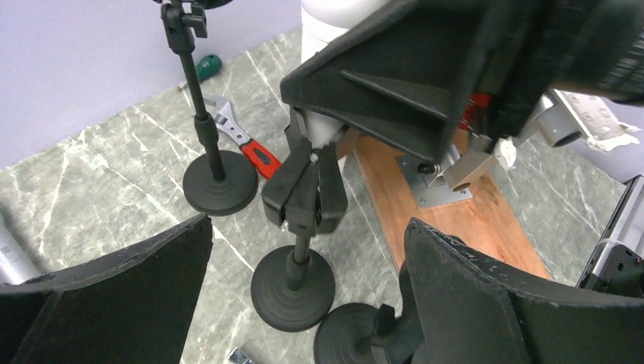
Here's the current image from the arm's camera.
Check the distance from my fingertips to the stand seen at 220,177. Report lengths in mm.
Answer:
Distance is 357 millimeters.
